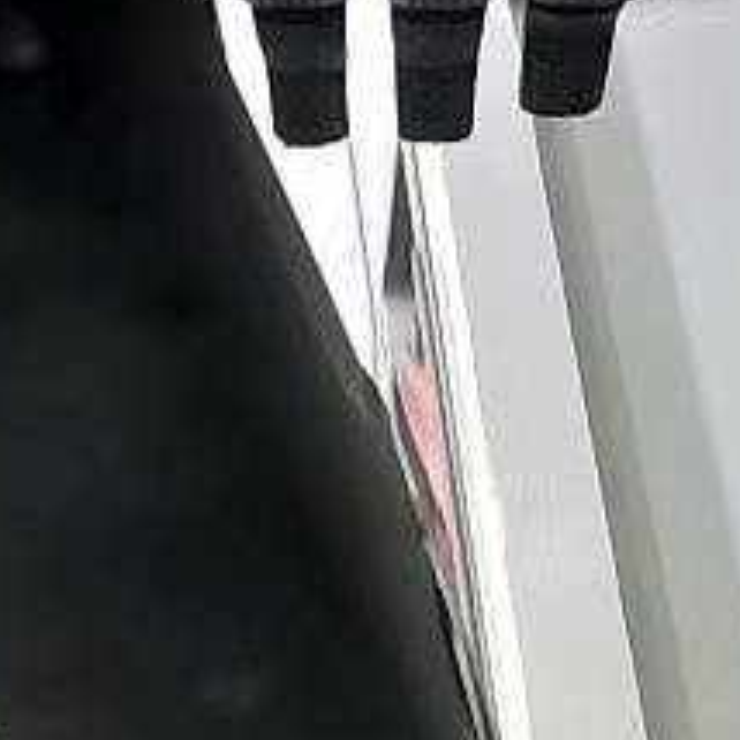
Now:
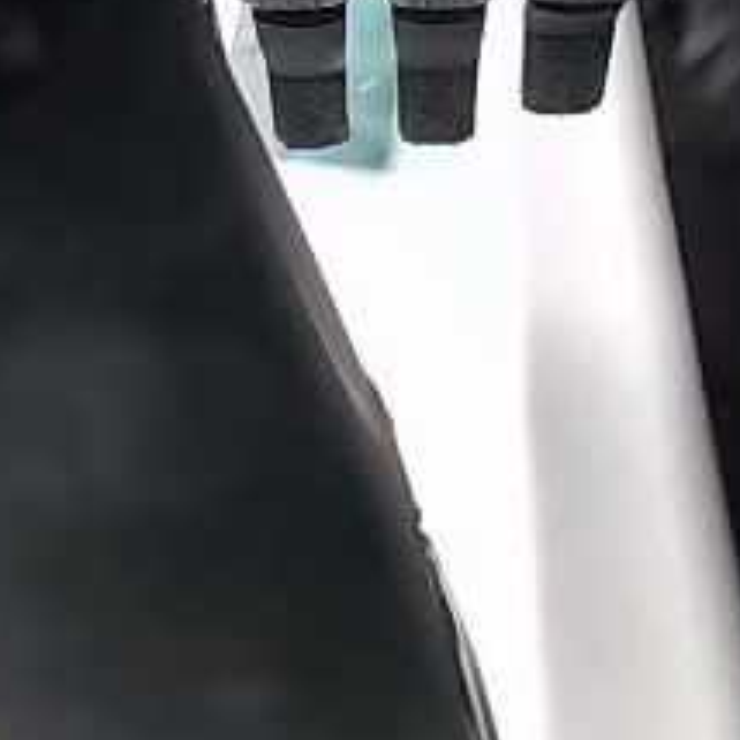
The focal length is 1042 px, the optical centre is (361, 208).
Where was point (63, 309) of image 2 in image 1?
on the gripper
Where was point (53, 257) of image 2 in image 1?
on the gripper
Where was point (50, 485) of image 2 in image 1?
on the gripper
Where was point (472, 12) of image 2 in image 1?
on the gripper
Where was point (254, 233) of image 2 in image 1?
on the gripper
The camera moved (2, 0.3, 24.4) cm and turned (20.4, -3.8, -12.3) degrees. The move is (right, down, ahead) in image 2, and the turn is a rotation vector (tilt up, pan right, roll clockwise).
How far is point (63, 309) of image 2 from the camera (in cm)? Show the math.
Match in image 1: it moves with the camera, so can't triangulate
Estimated depth ~ 5.5 cm
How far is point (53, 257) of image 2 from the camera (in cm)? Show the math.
Match in image 1: it moves with the camera, so can't triangulate
Estimated depth ~ 5.5 cm
